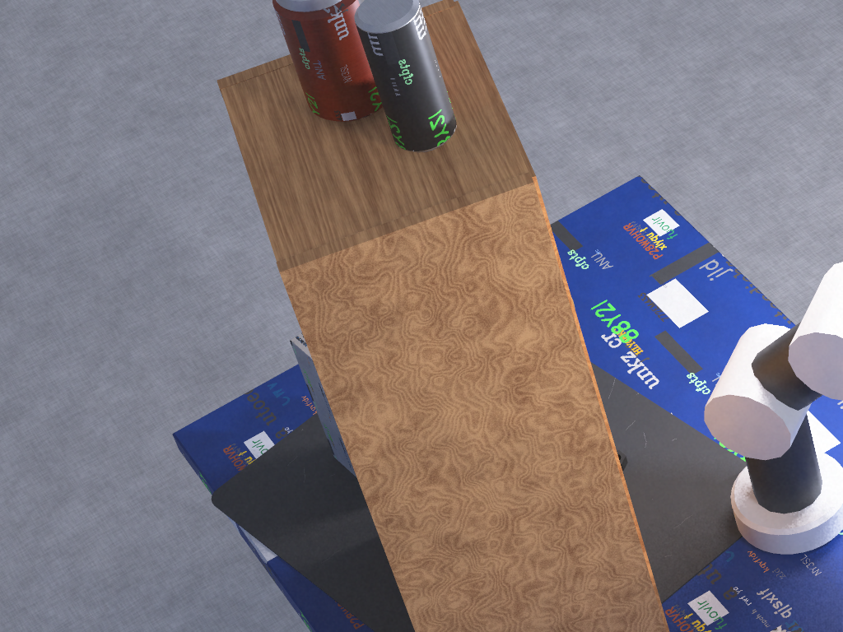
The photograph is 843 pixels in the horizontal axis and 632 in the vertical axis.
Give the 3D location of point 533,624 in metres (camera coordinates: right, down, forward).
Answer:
(0.100, 0.276, 2.788)

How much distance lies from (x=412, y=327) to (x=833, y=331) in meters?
0.384

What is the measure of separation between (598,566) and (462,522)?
14.9 cm

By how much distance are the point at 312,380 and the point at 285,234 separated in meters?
0.567

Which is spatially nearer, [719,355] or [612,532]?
[612,532]

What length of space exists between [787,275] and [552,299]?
1.714m

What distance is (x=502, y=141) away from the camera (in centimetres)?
251.4

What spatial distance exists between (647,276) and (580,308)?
0.254ft

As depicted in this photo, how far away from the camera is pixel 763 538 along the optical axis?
2.897 meters

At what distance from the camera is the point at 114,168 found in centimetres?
475.2

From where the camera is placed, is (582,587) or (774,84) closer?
(582,587)

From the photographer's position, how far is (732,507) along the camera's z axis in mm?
2928

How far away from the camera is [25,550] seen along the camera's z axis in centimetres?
419.8

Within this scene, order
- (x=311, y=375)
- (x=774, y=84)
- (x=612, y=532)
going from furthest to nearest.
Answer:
(x=774, y=84), (x=311, y=375), (x=612, y=532)

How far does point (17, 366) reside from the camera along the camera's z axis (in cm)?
447.4

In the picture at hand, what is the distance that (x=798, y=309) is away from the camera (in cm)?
416.8

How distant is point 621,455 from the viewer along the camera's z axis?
3036 millimetres

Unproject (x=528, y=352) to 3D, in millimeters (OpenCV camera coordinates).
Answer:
(89, 30, 2581)

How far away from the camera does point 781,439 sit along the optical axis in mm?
2796

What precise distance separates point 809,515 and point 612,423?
27.3 cm

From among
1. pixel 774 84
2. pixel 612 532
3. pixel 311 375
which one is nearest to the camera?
pixel 612 532

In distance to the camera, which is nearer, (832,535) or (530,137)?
(832,535)

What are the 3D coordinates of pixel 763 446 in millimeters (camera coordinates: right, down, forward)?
(309, 118, 2815)
